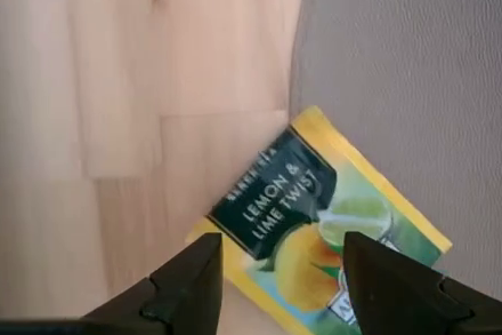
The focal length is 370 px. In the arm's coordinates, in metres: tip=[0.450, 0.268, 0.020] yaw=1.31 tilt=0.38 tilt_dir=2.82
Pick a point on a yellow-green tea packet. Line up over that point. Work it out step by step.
Yellow-green tea packet: at (317, 229)
Where the gripper would land: (279, 243)
Offset right in the image ≈ 0.014 m
Offset up in the image ≈ 0.005 m
Image right, in the arm's axes = (cos(yaw), sin(yaw)) = (cos(1.31), sin(1.31)) = (0.258, 0.966)
Image up, in the arm's axes = (-sin(yaw), cos(yaw)) = (-0.966, 0.258)
Move = offset right · image right + offset up · image up = 0.014 · (0.258, 0.966) + 0.005 · (-0.966, 0.258) = (-0.001, 0.015) m
Goal = tip + move = (0.450, 0.268) + (-0.001, 0.015) = (0.449, 0.283) m
Distance to move = √((-0.001)² + 0.015²) = 0.015 m
Already lined up (within 0.02 m)? 0.015 < 0.02, so yes
